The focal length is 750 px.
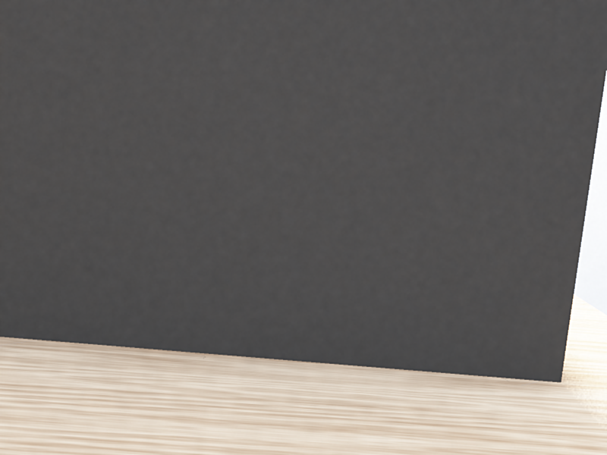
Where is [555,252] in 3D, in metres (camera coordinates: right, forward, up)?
(0.095, 0.282, -0.010)

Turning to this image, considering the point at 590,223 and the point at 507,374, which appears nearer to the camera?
the point at 507,374

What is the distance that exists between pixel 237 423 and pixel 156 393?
0.033 metres

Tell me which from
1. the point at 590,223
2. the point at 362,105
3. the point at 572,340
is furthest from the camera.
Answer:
the point at 590,223

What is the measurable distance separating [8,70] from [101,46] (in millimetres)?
35

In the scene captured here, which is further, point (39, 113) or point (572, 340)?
point (572, 340)

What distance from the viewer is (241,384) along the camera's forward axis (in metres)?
0.259

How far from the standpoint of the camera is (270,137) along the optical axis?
0.903 feet

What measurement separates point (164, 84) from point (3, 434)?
0.131m

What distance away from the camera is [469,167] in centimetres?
27.7

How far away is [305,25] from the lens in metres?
0.269

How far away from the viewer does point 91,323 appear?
0.938ft

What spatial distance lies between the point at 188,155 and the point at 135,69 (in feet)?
0.119

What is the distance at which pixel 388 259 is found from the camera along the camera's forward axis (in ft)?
0.926

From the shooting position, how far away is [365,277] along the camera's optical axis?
0.930 feet

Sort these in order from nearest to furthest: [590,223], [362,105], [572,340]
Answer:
[362,105] → [572,340] → [590,223]

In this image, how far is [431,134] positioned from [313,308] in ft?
0.258

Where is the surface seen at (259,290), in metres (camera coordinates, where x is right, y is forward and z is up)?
(-0.017, 0.284, -0.024)

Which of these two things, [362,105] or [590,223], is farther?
[590,223]

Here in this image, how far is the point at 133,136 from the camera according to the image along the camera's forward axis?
275 millimetres

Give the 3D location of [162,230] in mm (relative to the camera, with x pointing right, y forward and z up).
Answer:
(-53, 280, -1)

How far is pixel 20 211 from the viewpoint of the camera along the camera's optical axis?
27.9 cm

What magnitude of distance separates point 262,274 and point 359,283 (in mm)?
37
